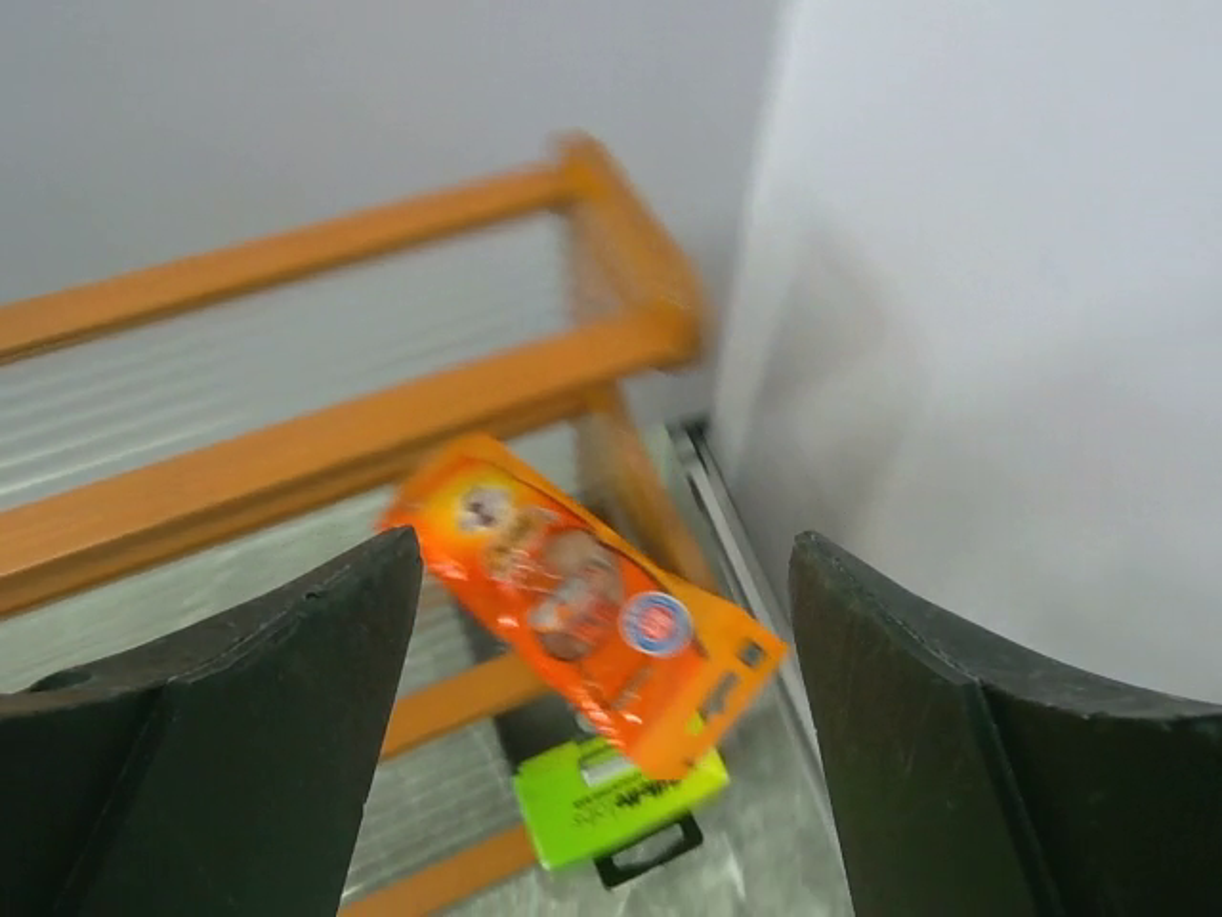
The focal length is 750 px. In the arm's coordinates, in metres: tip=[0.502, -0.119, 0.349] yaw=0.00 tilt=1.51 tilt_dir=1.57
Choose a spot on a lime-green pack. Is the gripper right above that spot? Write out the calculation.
Lime-green pack: pixel (621, 793)
Where the gripper would land: (616, 812)
Offset right in the picture ≈ 0.002 m
Offset up in the picture ≈ 0.008 m
Picture right, in the arm's axes = (cos(yaw), sin(yaw)) = (cos(0.00), sin(0.00)) = (1.000, 0.000)
Picture up, in the arm's axes = (-sin(yaw), cos(yaw)) = (0.000, 1.000)
Move = offset right * picture right + offset up * picture up = 0.002 * (1.000, 0.000) + 0.008 * (0.000, 1.000) = (0.002, 0.008) m
Target = tip + move = (0.502, -0.119) + (0.002, 0.008) = (0.504, -0.111) m
Length of the move = sqrt(0.002^2 + 0.008^2) = 0.008 m
Lined up (within 0.02 m)? 0.008 < 0.02, so yes
